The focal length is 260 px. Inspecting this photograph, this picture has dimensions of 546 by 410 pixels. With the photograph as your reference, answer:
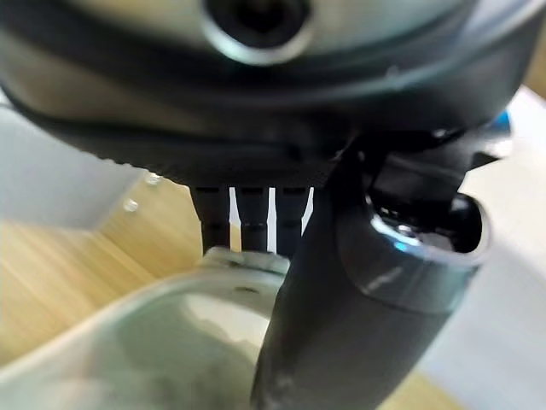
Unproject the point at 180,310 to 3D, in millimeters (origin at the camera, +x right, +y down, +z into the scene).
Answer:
(-42, 38, 104)

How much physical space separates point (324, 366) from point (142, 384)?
80mm

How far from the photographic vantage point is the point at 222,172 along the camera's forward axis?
7.3 centimetres

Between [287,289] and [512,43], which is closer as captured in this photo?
[512,43]

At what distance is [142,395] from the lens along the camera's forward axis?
10.2cm

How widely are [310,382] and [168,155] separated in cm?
7.3

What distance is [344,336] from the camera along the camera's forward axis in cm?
6.3

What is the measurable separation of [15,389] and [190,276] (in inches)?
2.89

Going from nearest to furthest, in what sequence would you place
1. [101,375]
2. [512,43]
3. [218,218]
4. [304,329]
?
1. [512,43]
2. [304,329]
3. [101,375]
4. [218,218]

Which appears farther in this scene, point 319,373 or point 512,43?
point 319,373

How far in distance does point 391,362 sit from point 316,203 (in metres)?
0.044

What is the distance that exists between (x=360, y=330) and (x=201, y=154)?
0.057m

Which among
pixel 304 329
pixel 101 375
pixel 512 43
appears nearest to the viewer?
pixel 512 43

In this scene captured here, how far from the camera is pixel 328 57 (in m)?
0.046

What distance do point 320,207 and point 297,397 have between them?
5.9 centimetres

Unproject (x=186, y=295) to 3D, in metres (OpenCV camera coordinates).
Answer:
(-0.040, 0.033, 0.106)

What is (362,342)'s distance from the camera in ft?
0.206

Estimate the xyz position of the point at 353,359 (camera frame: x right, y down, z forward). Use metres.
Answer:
(0.017, 0.037, 0.066)

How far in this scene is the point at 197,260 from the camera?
290 millimetres

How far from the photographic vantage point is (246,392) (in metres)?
0.110

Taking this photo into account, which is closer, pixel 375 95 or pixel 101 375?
pixel 375 95

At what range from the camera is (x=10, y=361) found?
0.139 m

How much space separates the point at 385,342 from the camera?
0.061 m
